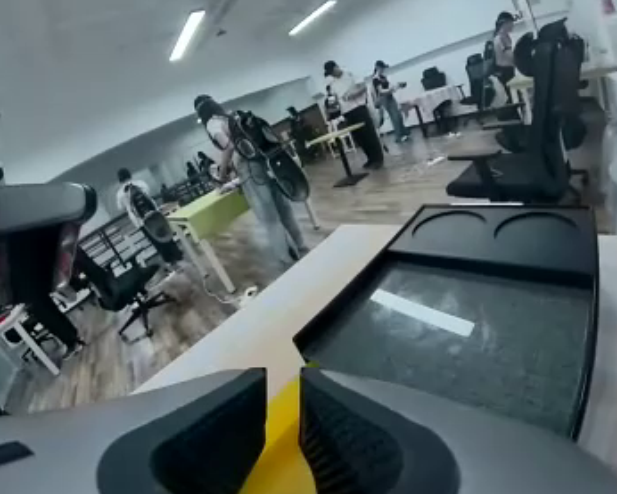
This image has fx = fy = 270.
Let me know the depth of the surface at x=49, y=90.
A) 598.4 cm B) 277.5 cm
B) 277.5 cm
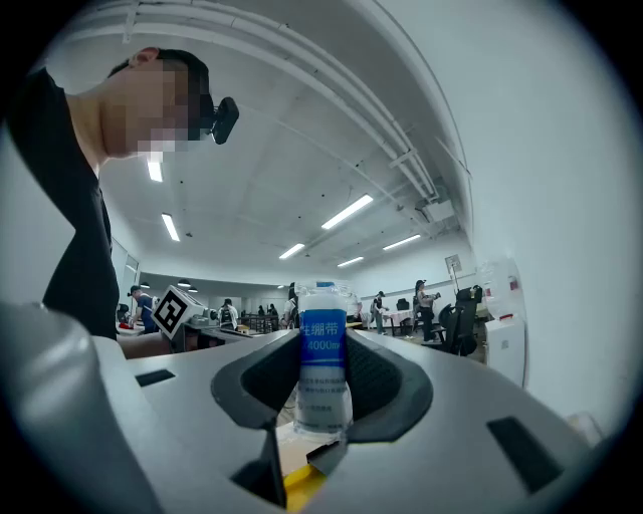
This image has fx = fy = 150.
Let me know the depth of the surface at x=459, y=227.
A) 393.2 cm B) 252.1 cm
A) 393.2 cm
